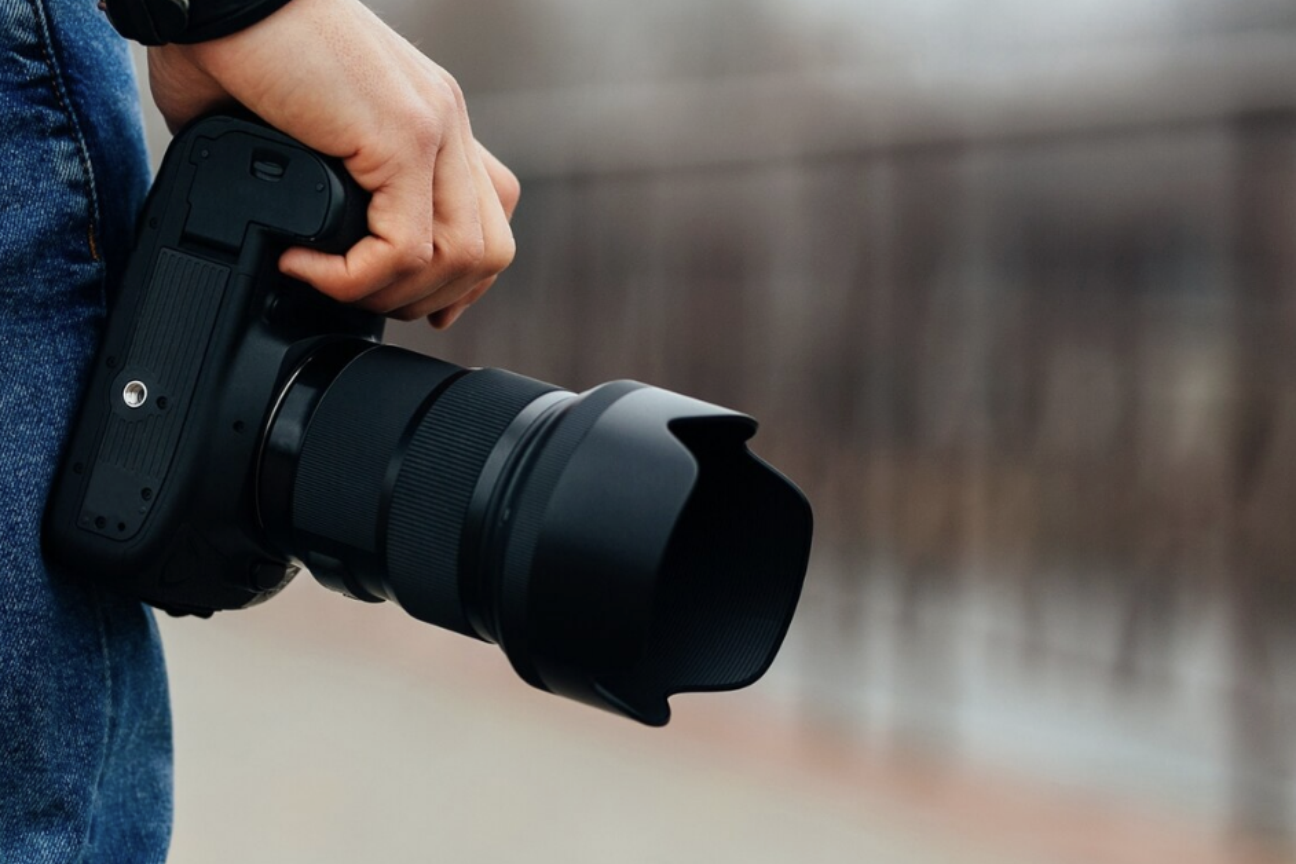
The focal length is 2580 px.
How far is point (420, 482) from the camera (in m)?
0.74
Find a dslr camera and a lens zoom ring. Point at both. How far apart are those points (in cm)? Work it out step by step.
Dslr camera: pixel (403, 461), depth: about 74.7 cm
Lens zoom ring: pixel (447, 490), depth: about 74.0 cm
Offset in the image plane: about 1.5 cm
Depth offset = 74.7 - 74.0 = 0.7 cm
Total distance = sqrt(offset in the image plane^2 + depth offset^2) = sqrt(1.5^2 + 0.7^2) = 1.7 cm
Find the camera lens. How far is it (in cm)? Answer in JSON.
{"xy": [542, 517], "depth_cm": 70.9}
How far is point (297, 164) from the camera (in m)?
0.73
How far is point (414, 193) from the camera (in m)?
0.73
